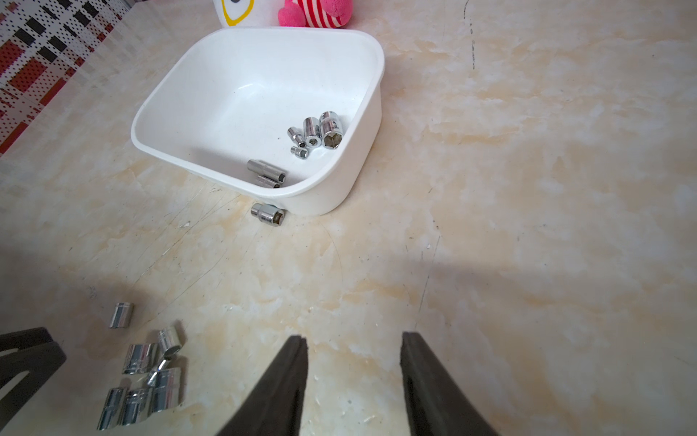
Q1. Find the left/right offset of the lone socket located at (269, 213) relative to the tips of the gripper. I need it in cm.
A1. 7.7 cm left

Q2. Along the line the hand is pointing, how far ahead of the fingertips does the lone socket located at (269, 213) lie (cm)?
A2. roughly 14.3 cm

